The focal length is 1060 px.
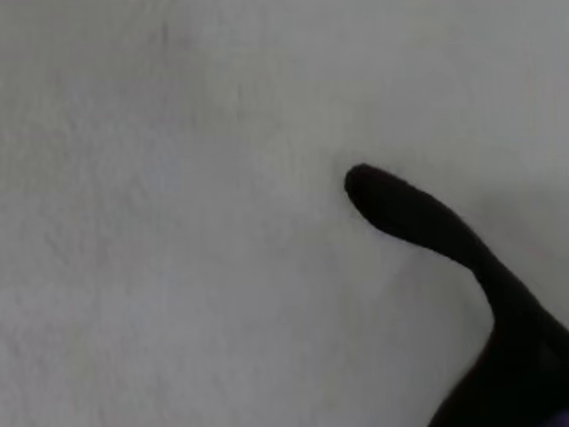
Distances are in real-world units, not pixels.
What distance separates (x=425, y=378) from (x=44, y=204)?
0.085m

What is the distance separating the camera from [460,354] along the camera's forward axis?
0.725 feet

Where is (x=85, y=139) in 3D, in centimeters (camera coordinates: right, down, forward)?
(-4.1, -1.5, 22.0)

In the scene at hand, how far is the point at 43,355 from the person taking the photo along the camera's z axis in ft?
0.693

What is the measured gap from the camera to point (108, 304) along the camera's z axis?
0.215 m

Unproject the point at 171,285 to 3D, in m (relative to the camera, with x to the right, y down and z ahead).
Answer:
(-0.023, 0.015, 0.217)

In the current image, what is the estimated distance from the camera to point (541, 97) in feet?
0.778

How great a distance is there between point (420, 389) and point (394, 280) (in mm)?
23

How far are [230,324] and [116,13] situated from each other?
0.232 feet

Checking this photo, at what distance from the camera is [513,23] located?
240 millimetres

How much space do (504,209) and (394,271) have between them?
29 millimetres

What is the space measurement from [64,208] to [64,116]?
19mm

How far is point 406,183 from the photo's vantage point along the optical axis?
0.744 ft

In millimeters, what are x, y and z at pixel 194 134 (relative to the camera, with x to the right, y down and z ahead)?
(-19, -17, 223)

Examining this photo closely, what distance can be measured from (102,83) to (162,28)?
1.8cm

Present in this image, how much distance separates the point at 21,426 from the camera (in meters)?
0.208

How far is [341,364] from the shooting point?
0.714 feet

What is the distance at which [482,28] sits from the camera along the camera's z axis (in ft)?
0.783
